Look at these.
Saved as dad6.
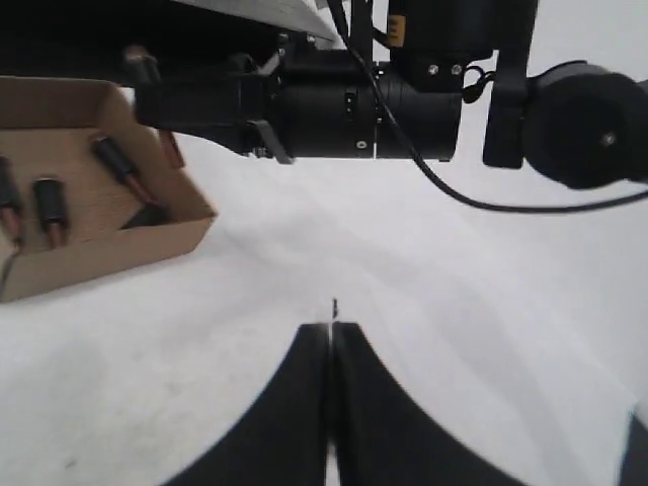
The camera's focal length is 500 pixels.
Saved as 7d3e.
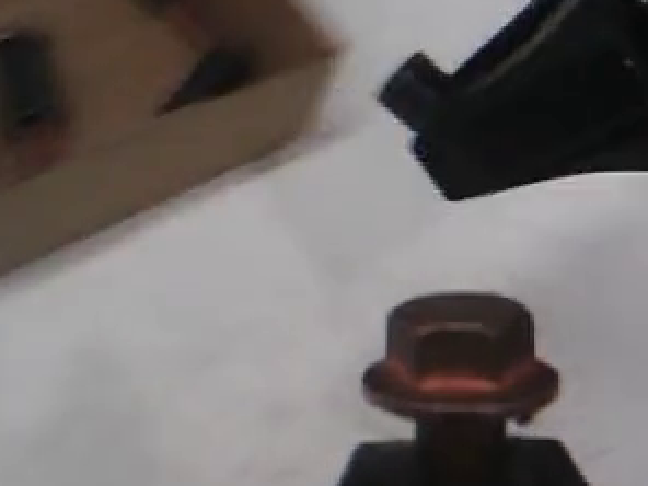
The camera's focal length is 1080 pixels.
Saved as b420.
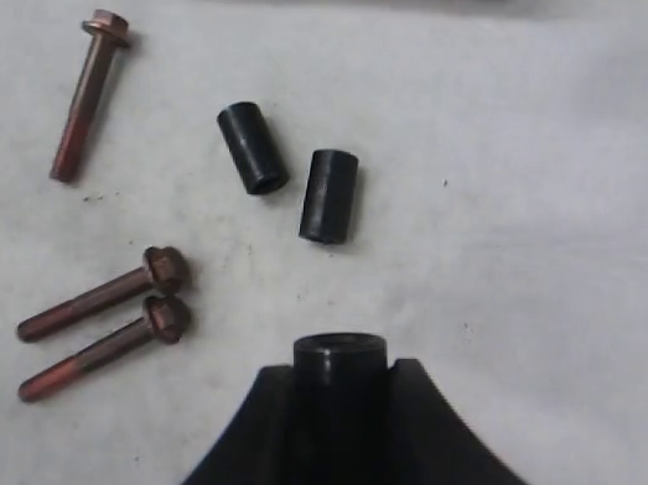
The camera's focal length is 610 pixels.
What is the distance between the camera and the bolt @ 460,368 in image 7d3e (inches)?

Close to 4.0 inches.

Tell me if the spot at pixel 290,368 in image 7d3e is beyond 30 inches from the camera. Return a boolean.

false

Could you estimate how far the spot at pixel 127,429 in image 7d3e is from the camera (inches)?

About 14.0 inches from the camera.

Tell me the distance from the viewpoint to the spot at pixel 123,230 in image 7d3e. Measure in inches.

Roughly 15.6 inches from the viewpoint.

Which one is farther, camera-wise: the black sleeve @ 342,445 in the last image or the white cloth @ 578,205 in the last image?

It's the white cloth.

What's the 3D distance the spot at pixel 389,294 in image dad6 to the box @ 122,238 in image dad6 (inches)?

About 11.4 inches, straight-line.

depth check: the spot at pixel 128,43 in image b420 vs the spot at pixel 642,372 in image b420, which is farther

The spot at pixel 128,43 in image b420 is further away.

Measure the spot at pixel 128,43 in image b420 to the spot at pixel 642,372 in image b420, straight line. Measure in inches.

8.9 inches

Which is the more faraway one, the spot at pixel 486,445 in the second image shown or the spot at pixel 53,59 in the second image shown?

Looks like the spot at pixel 53,59 in the second image shown.

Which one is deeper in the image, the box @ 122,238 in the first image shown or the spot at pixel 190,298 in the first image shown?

The spot at pixel 190,298 in the first image shown.

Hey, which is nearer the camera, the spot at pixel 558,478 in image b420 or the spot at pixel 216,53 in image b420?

The spot at pixel 558,478 in image b420, it seems.

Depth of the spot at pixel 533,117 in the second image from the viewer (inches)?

Looks like 10.1 inches.

